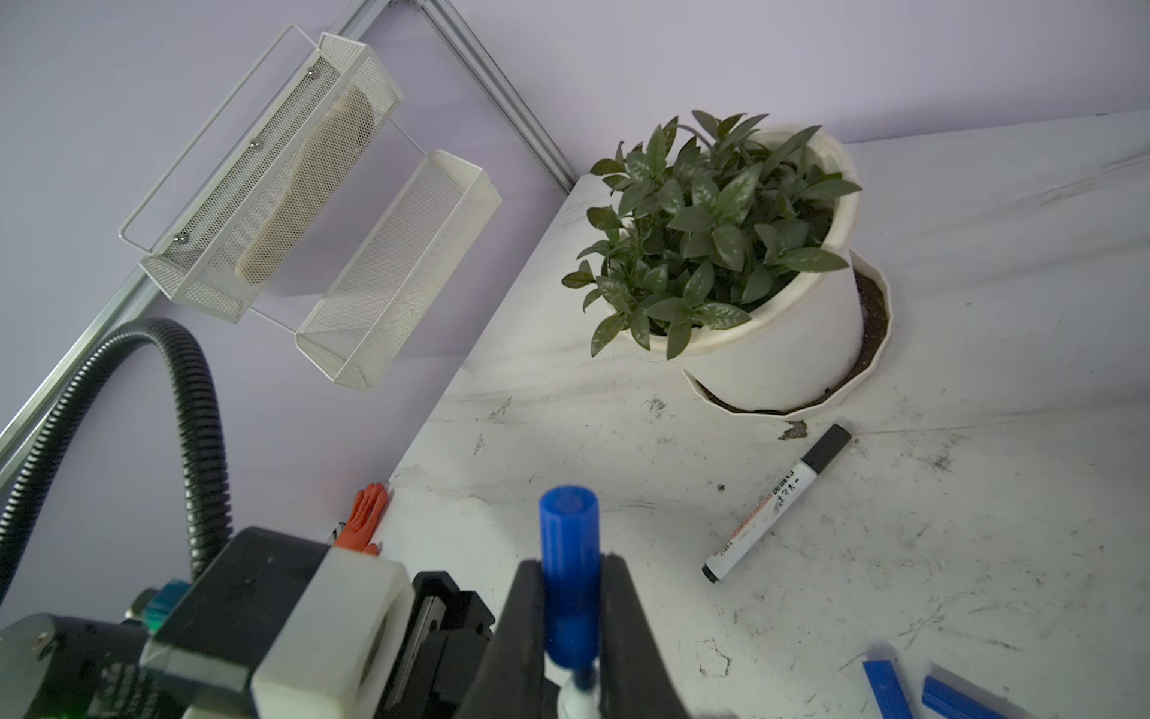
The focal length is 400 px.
1. In the wrist camera image, does the blue cap at (569, 505) need to be moved right or left to be at the white plant pot at (772, 363)?
Right.
2. Thinking about the blue cap at (569, 505), would the white plant pot at (772, 363) need to go farther away from the camera or closer to the camera to end up in the same spot?
Closer.
3. To be placed on the white plant pot at (772, 363), does the blue cap at (569, 505) have to go down or up in the frame?
Up.
4. width of the blue cap at (569, 505) less than 23 millimeters? (Y/N)
Y.
